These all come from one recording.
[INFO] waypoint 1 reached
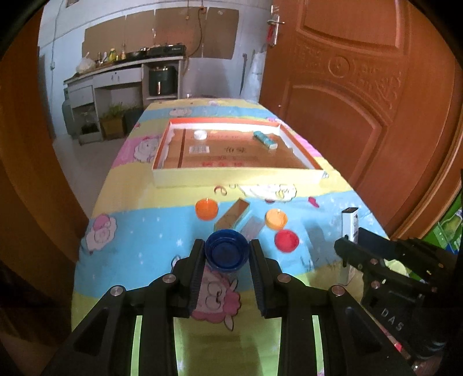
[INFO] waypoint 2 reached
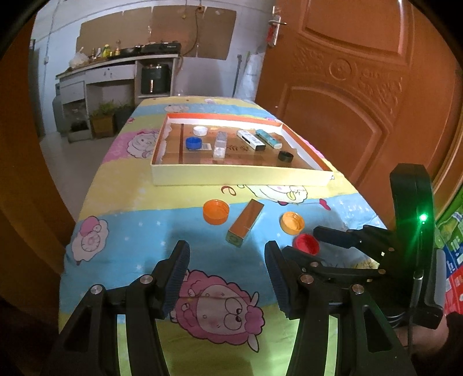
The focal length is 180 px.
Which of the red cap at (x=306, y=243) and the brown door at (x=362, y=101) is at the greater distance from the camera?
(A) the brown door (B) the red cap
A
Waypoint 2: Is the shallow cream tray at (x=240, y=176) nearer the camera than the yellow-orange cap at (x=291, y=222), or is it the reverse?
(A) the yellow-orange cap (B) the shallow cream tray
A
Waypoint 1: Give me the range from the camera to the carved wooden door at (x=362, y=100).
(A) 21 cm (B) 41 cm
B
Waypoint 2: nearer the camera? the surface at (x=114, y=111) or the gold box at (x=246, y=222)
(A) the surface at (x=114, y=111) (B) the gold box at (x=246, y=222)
B
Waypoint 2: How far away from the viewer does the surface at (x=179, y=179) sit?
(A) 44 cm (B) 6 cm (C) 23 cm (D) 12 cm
C
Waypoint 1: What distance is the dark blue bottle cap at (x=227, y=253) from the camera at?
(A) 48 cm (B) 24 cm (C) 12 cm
C
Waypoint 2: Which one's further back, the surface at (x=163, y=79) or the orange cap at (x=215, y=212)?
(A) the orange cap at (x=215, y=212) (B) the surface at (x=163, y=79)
B
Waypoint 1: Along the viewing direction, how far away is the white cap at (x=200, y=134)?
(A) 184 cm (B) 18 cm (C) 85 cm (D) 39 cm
D
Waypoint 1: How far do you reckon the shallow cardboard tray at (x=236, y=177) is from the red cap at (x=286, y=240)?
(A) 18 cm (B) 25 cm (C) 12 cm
C
